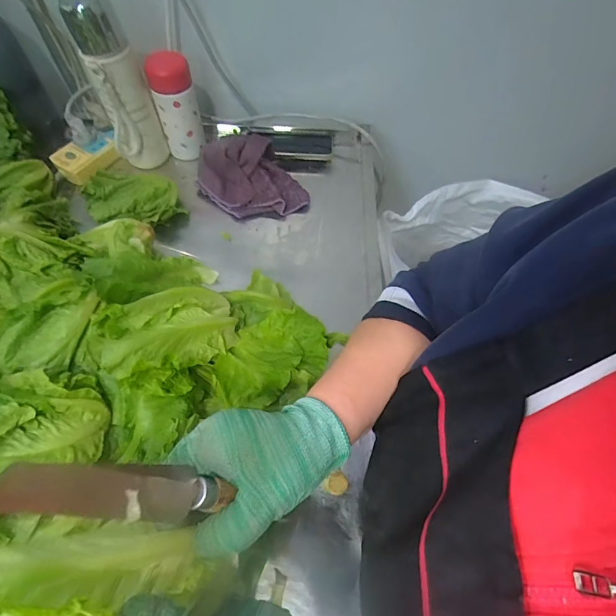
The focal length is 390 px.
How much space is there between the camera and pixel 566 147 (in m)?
0.83

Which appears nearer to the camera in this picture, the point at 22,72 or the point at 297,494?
the point at 297,494

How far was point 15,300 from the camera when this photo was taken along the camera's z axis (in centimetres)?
44.7

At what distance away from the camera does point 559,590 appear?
0.18 metres

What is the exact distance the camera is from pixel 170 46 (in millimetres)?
652

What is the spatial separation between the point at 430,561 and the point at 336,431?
8.8cm

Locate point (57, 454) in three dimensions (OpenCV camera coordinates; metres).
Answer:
(-0.243, 0.142, 0.382)

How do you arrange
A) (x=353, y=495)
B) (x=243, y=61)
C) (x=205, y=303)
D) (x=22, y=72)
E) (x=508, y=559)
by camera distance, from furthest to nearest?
(x=243, y=61)
(x=22, y=72)
(x=205, y=303)
(x=353, y=495)
(x=508, y=559)

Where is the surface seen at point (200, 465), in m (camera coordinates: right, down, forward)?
(-0.062, 0.092, 0.229)

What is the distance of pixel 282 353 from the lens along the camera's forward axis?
0.48 m

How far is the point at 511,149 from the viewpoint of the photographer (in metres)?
0.86

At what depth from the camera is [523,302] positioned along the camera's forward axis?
215mm

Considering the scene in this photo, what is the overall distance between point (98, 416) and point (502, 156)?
92.1 centimetres

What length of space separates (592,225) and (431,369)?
118 mm

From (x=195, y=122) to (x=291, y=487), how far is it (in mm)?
634

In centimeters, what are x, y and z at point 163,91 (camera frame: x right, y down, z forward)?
(-22.8, -34.2, 62.2)

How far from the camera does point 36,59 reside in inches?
26.23

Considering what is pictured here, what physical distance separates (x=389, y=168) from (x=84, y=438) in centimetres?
73.1

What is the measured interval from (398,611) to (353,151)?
725mm

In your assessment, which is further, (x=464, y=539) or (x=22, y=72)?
(x=22, y=72)

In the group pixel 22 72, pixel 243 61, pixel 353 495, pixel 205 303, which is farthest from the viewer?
pixel 243 61

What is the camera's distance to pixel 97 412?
0.42 metres
